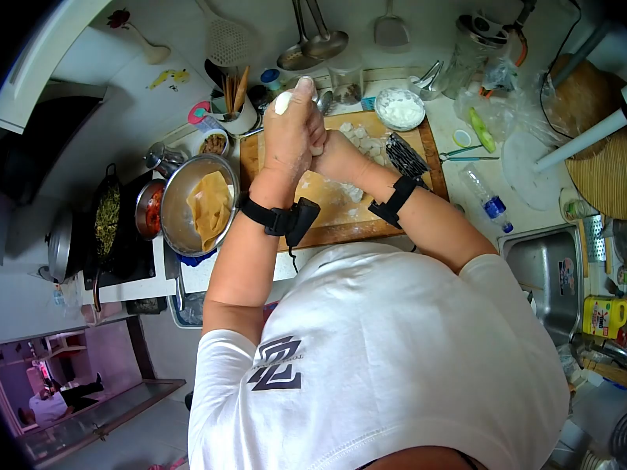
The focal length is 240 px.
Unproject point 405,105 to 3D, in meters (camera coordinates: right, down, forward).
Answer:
(0.246, -0.367, 0.566)

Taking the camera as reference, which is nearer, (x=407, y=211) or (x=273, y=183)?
(x=273, y=183)

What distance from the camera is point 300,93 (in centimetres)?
23.3

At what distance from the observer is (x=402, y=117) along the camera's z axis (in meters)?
0.57

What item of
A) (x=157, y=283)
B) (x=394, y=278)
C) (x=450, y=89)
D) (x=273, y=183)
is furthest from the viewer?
(x=157, y=283)

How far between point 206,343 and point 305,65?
686mm

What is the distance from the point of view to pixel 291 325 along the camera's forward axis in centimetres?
25.1

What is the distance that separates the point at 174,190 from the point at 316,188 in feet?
1.47

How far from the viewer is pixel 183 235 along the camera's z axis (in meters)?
0.67

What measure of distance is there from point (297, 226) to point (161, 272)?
67.4 centimetres

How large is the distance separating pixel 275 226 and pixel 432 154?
1.677ft

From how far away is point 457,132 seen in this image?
0.60 m

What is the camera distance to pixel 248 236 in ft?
0.98

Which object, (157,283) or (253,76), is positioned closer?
(253,76)

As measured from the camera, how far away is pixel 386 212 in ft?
1.16

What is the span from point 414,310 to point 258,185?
223 mm

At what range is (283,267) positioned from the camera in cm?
65.9

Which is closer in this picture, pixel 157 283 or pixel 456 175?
pixel 456 175

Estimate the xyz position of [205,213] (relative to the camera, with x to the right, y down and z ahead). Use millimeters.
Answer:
(-337, -72, 700)

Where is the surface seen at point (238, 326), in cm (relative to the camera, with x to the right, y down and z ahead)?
(-9.8, 11.7, 28.6)

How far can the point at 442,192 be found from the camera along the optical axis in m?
0.57

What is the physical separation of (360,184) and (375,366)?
24.8 cm

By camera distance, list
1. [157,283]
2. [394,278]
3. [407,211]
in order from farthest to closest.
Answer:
[157,283], [407,211], [394,278]
